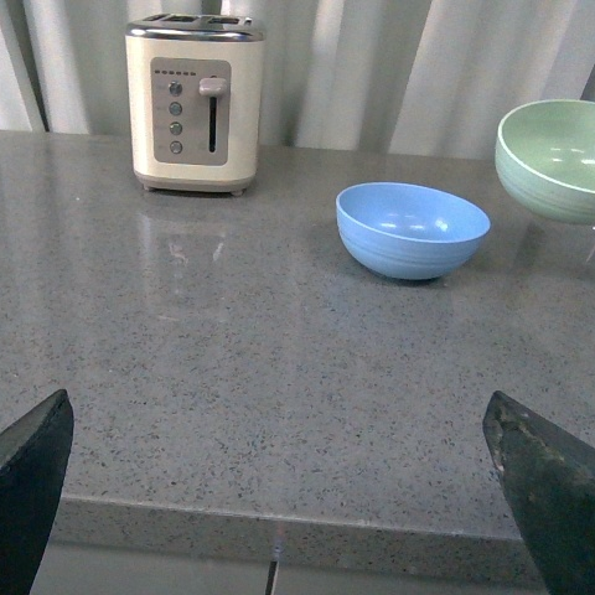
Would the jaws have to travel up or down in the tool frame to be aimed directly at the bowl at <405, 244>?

down

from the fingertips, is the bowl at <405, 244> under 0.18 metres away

no

